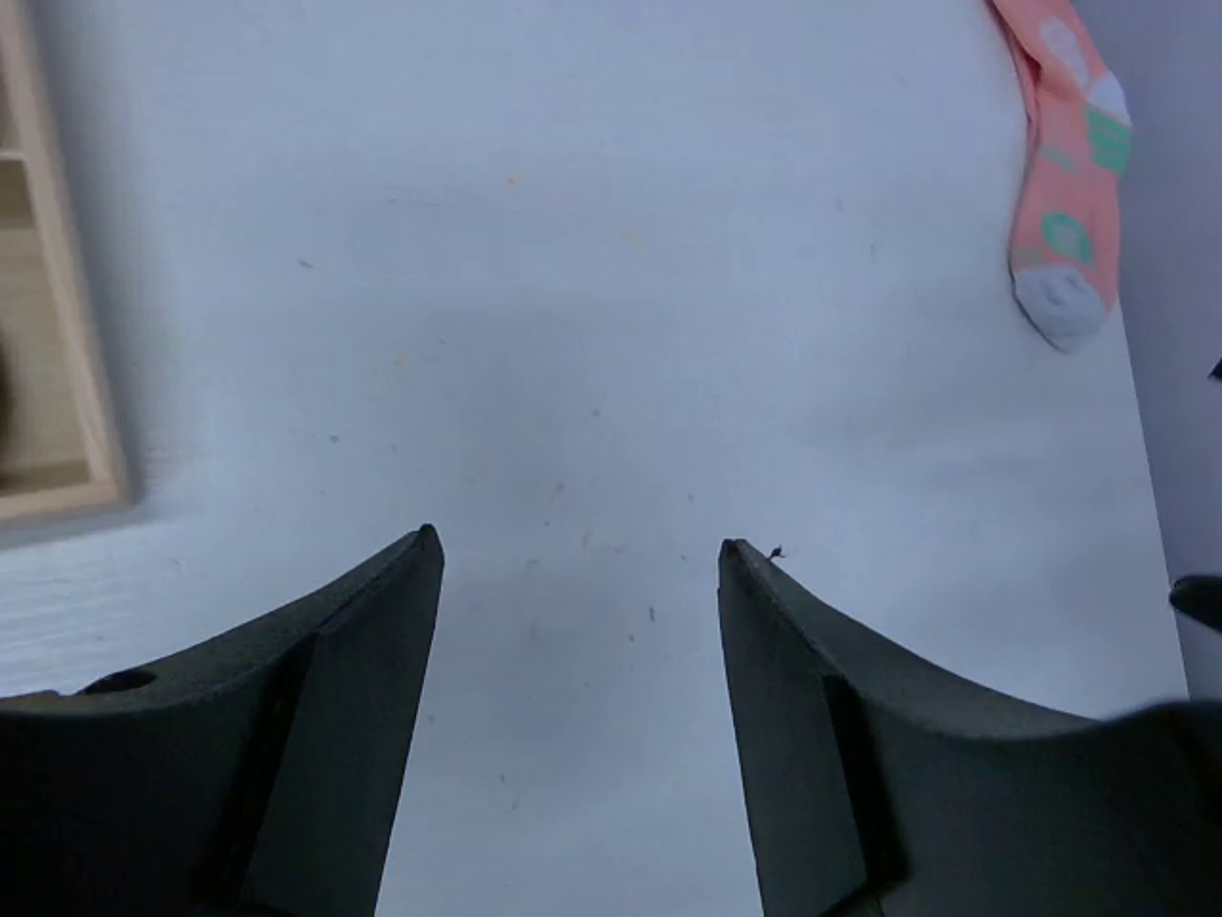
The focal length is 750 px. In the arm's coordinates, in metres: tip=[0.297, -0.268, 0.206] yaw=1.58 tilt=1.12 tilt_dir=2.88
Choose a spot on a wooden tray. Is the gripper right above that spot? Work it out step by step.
Wooden tray: at (62, 467)
Going straight down, the gripper lands at: (381, 571)
Gap right in the picture: about -0.117 m
Gap up in the picture: about 0.034 m
Picture right, in the arm's axes = (cos(yaw), sin(yaw)) = (cos(1.58), sin(1.58)) = (-0.009, 1.000)
Picture up, in the arm's axes = (-sin(yaw), cos(yaw)) = (-1.000, -0.009)
Move = gap right * picture right + gap up * picture up = -0.117 * (-0.009, 1.000) + 0.034 * (-1.000, -0.009) = (-0.033, -0.117) m
Target = tip + move = (0.297, -0.268) + (-0.033, -0.117) = (0.264, -0.385) m
Distance to move = sqrt((-0.033)^2 + (-0.117)^2) = 0.122 m
Lined up (within 0.02 m)? 0.122 >= 0.02, so no
